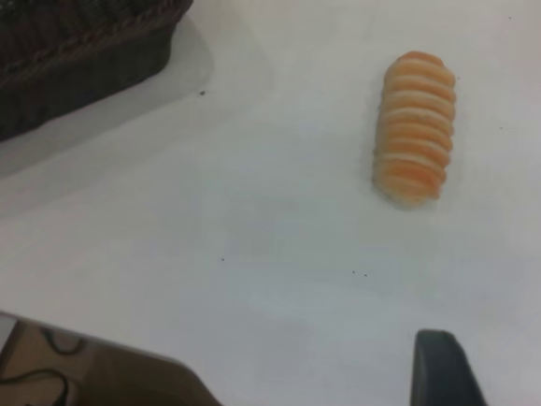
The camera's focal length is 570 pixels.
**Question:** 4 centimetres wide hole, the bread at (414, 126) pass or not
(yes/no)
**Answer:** no

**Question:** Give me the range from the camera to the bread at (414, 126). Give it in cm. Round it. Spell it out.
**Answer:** forty-six centimetres

